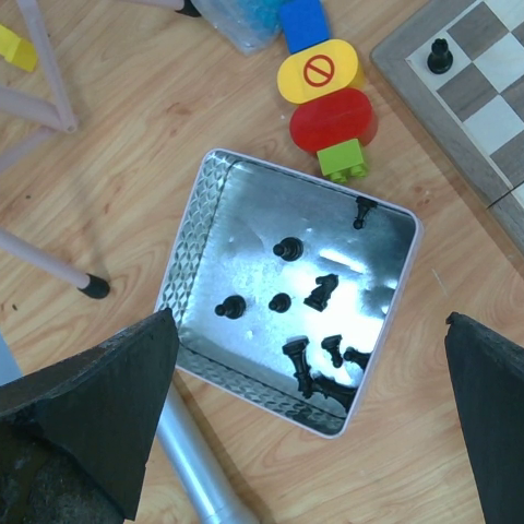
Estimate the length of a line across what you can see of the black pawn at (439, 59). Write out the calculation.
Physical size ≈ 2.3 cm
Edges: (439, 38), (439, 73)
Size in pixels = 73 - 38 = 35 px
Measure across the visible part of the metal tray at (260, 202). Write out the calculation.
Physical size ≈ 18.1 cm
Edges: (240, 397), (319, 179)
Size in pixels = √((319 - 240)² + (397 - 179)²) = 232 px
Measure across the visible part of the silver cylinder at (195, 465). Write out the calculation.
Physical size ≈ 3.0 cm
Edges: (179, 476), (212, 455)
Size in pixels = √((212 - 179)² + (476 - 455)²) = 39 px
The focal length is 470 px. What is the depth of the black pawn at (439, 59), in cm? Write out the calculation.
Depth = focal length × physical size / size in pixels = 470 × 2.3 / 35 = 30.9 cm
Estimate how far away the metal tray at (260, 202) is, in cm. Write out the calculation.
Depth = focal length × physical size / size in pixels = 470 × 18.1 / 232 = 36.7 cm
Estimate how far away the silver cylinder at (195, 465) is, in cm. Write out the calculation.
Depth = focal length × physical size / size in pixels = 470 × 3.0 / 39 = 36.2 cm
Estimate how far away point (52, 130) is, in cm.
41.2
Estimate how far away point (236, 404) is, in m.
0.41
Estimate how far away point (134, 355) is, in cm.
11.3
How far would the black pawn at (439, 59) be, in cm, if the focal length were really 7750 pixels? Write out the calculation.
Depth = focal length × physical size / size in pixels = 7750 × 2.3 / 35 = 509.3 cm
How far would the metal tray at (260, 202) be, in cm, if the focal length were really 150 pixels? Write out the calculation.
Depth = focal length × physical size / size in pixels = 150 × 18.1 / 232 = 11.7 cm
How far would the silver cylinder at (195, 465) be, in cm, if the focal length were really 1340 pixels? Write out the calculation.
Depth = focal length × physical size / size in pixels = 1340 × 3.0 / 39 = 103.1 cm
